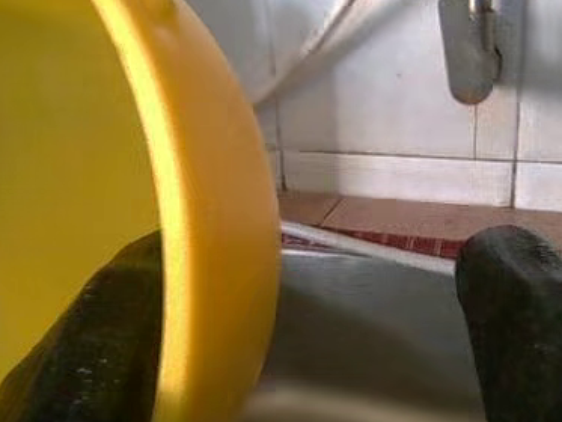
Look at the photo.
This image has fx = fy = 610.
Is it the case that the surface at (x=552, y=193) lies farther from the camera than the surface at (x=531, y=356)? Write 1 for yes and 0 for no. 1
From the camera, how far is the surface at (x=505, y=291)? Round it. 8 cm, roughly.
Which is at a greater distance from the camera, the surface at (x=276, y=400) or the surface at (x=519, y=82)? I'd go with the surface at (x=276, y=400).
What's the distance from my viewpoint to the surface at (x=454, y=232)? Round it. 44 cm from the camera.
